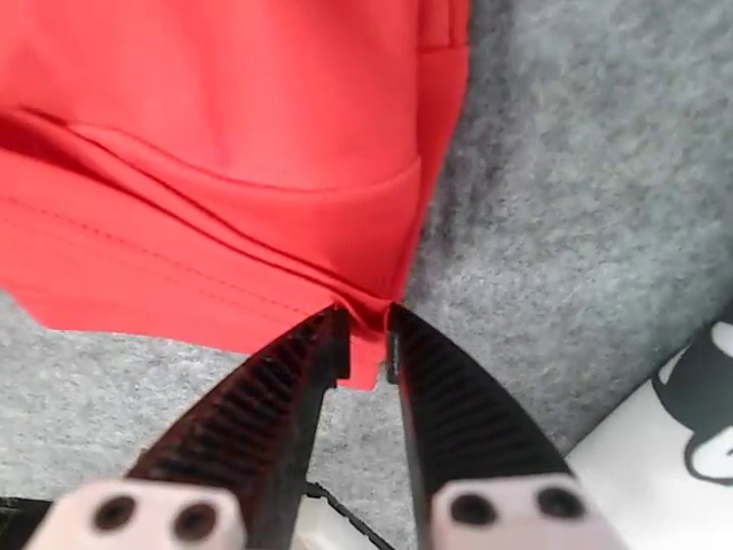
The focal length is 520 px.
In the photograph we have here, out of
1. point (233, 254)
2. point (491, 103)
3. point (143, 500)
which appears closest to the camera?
point (143, 500)

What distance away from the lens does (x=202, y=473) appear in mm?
84

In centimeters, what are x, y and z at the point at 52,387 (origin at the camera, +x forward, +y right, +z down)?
(18.8, -11.1, 4.4)

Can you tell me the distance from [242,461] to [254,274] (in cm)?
5.6

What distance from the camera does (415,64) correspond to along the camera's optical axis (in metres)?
0.095

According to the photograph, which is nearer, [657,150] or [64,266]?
[657,150]

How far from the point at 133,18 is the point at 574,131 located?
0.089 metres

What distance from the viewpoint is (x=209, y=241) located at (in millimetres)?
129

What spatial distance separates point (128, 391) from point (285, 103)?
0.128 m

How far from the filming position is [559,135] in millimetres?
106

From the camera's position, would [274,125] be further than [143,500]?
Yes

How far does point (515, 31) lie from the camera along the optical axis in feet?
0.312

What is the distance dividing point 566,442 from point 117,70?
160 mm

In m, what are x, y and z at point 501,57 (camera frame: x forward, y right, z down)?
(0.098, 0.027, -0.039)

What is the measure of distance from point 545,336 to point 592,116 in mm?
60

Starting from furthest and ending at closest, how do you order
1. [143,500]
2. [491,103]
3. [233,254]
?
1. [233,254]
2. [491,103]
3. [143,500]

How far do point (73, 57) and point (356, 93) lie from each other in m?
0.059

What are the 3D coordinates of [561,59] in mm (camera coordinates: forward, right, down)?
(97, 37, -39)

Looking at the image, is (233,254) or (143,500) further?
(233,254)

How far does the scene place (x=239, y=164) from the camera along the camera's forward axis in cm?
11.4

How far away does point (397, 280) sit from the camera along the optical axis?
129mm

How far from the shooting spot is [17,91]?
11.3 cm

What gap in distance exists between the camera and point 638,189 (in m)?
0.110
